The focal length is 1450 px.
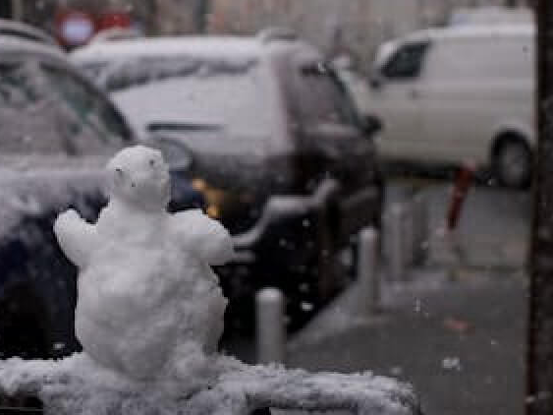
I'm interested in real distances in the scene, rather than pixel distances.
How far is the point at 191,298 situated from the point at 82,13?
85.3 ft

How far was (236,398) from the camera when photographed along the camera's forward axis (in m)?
2.39

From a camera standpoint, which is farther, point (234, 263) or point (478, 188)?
point (478, 188)

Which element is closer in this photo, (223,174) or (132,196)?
(132,196)

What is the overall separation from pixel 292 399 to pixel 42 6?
26.3m

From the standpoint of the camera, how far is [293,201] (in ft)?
27.0

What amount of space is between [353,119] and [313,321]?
201 cm

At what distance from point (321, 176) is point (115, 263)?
6.38m

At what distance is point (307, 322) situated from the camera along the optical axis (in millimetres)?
8939

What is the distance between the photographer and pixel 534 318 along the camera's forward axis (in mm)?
4811

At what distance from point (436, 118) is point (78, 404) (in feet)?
57.6

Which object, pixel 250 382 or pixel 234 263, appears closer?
pixel 250 382

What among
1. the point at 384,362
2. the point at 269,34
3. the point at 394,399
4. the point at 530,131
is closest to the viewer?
the point at 394,399

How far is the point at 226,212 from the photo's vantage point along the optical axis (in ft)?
26.5

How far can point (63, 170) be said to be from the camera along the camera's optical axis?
4935 mm

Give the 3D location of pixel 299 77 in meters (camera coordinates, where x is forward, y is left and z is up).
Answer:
(8.93, -0.14, 0.80)

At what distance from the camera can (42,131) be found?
5.01 meters

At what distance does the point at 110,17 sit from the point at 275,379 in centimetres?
3056

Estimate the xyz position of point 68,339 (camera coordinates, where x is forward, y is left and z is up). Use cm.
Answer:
(467, 67, -43)

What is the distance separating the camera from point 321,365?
7.56 metres

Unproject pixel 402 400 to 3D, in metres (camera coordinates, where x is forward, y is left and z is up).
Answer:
(2.37, -0.20, -0.31)

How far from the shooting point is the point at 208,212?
7795mm

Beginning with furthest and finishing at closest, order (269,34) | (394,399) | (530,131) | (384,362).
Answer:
(530,131)
(269,34)
(384,362)
(394,399)
